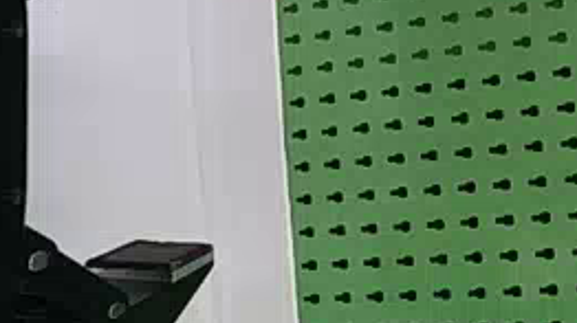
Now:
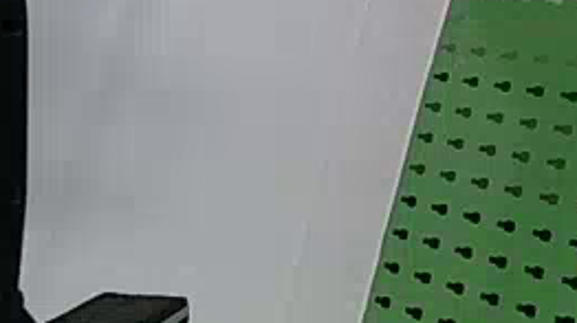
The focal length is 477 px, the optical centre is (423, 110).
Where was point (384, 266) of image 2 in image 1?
[294, 169]
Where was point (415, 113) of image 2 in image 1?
[275, 20]
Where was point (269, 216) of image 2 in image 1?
[149, 136]
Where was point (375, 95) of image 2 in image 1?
[223, 5]
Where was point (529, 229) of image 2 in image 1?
[411, 88]
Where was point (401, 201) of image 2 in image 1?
[290, 105]
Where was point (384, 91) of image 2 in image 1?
[231, 0]
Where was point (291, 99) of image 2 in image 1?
[127, 17]
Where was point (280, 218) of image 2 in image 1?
[163, 137]
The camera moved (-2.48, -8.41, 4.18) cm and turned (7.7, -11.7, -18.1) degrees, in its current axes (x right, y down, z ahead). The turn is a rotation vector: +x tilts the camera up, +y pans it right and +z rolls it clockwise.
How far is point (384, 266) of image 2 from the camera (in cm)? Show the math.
Same point in image 1: (294, 169)
Lens distortion: small
Without the rotation = (294, 169) rotated by (-7.7, 11.7, 18.1) degrees = (370, 204)
Shift in y = 204 − 266 = -62 px
Pixels from centre = 204 − 110 = 94 px
Depth = (focal length × move down − pixels from centre × move ahead) / shift = (477 × (-8.41) − 94 × 4.18) / (-62) = (-4011.57 − 392.92) / (-62) = -4404.49 / (-62) = 71.0 cm
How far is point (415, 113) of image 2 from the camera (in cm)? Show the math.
Same point in image 1: (275, 20)
Lens distortion: small
Without the rotation = (275, 20) rotated by (-7.7, 11.7, 18.1) degrees = (400, 62)
Shift in y = 62 − 113 = -51 px
Pixels from centre = 62 − 110 = -48 px
Depth = (focal length × move down − pixels from centre × move ahead) / shift = (477 × (-8.41) − (-48) × 4.18) / (-51) = (-4011.57 − (-200.64)) / (-51) = -3810.93 / (-51) = 74.7 cm
